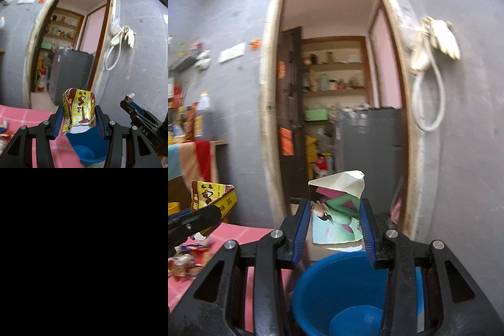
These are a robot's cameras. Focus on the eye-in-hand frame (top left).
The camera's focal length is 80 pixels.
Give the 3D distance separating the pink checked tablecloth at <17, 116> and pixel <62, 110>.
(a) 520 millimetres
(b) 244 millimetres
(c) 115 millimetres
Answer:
b
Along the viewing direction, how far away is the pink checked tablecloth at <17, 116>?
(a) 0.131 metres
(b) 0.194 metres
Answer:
b
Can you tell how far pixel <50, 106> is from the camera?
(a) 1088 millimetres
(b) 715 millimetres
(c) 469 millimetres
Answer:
a
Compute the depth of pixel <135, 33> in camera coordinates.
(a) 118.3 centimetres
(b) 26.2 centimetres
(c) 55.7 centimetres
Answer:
c
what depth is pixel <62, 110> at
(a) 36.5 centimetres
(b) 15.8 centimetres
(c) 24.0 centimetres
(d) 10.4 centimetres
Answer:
d
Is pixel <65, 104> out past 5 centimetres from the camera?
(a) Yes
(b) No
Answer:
a
